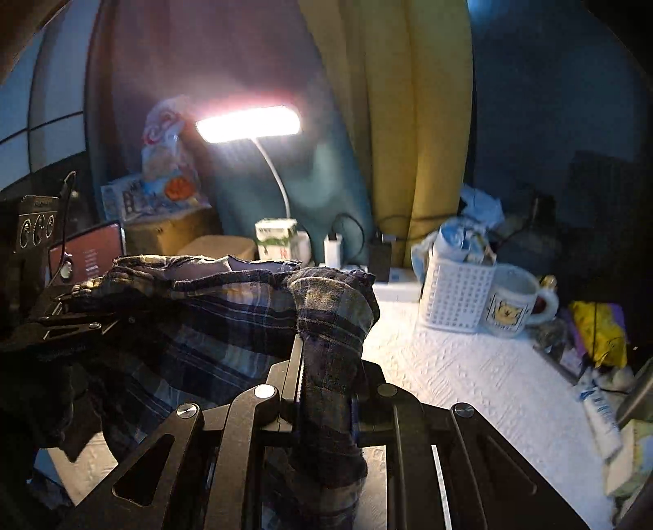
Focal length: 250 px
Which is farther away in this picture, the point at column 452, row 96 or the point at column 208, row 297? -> point at column 452, row 96
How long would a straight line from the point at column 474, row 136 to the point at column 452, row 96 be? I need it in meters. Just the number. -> 0.116
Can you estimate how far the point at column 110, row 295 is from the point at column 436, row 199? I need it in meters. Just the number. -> 0.401
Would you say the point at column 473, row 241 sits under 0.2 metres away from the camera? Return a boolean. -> False
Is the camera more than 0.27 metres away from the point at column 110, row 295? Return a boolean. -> False
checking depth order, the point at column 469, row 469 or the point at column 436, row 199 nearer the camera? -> point at column 469, row 469
